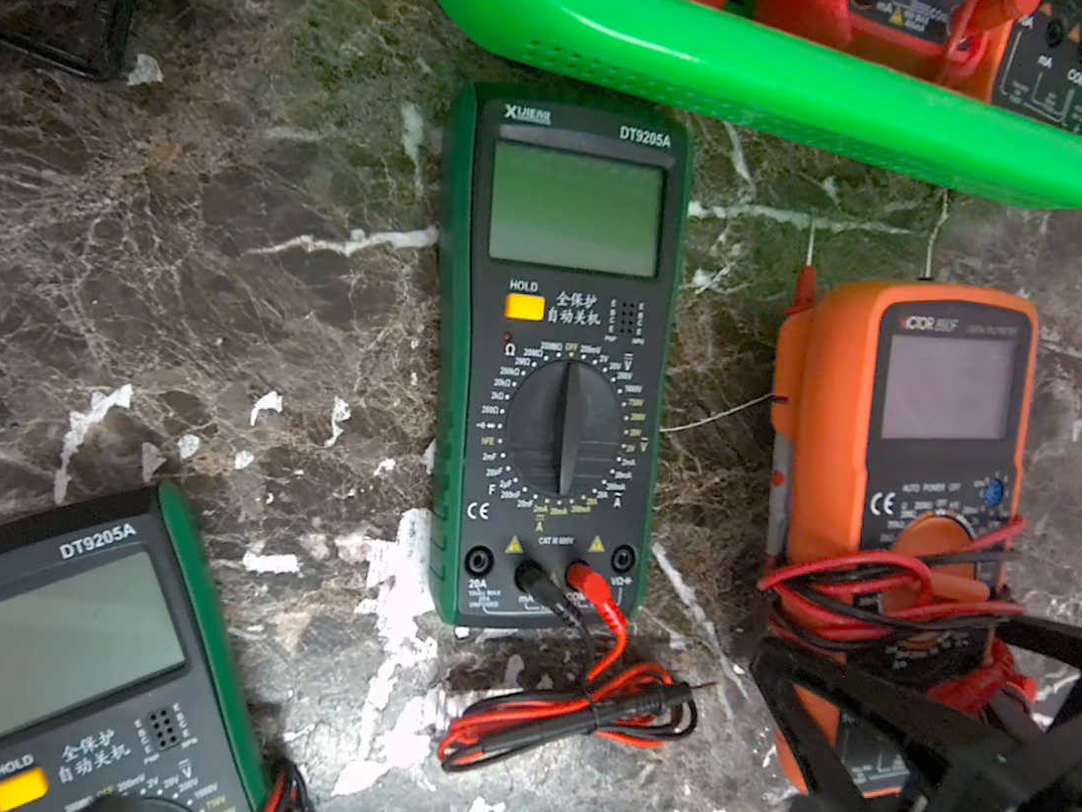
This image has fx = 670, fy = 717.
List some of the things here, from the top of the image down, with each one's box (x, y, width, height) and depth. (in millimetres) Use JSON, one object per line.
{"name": "green multimeter", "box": [431, 84, 261, 544], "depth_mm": 223}
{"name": "orange multimeter", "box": [767, 267, 271, 527], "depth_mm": 225}

